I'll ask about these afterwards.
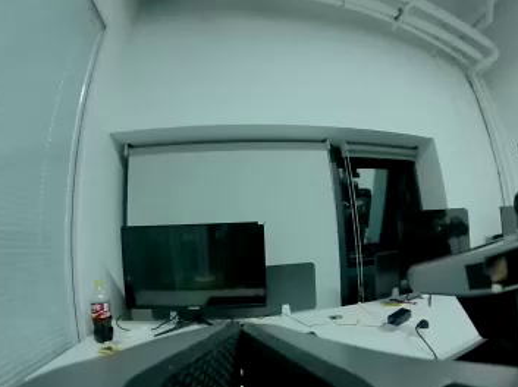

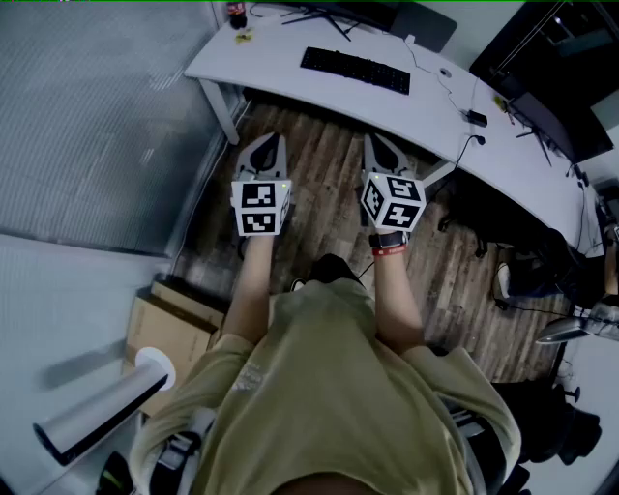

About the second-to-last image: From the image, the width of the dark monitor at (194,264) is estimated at 349mm.
